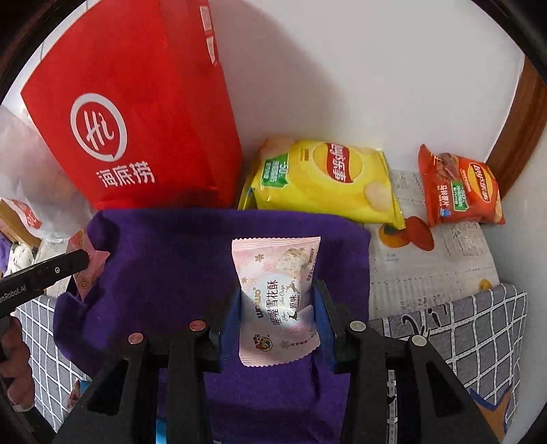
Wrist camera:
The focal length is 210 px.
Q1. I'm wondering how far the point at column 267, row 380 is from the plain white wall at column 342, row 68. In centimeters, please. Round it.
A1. 32

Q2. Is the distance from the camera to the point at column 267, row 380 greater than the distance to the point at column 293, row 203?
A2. no

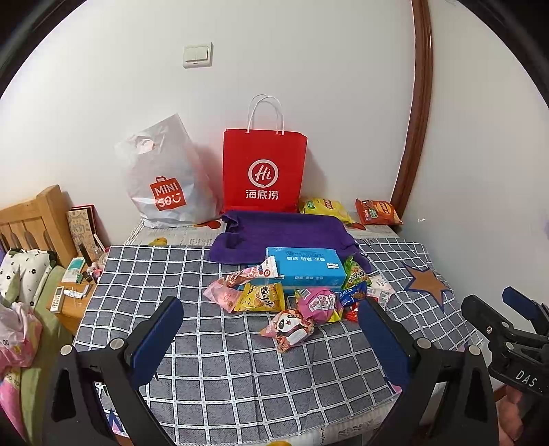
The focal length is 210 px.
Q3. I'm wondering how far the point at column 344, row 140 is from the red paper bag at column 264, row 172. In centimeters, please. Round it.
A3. 32

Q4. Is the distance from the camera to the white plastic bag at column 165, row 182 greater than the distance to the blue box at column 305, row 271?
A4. yes

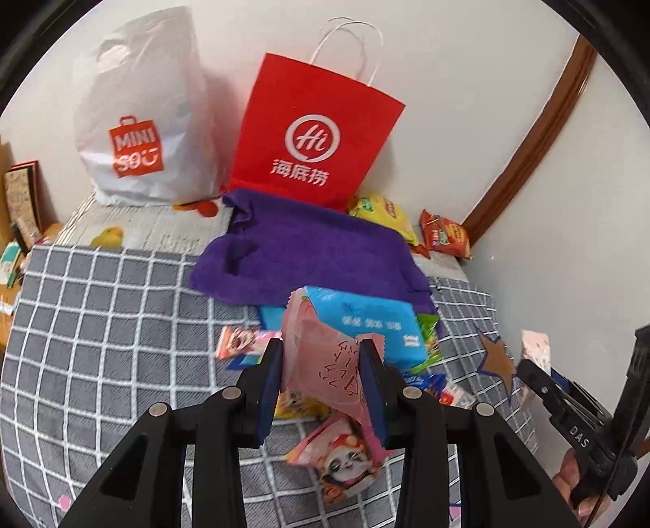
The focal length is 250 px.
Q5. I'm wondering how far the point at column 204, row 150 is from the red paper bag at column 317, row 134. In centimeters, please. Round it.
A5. 18

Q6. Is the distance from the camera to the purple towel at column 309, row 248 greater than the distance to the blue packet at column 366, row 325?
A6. yes

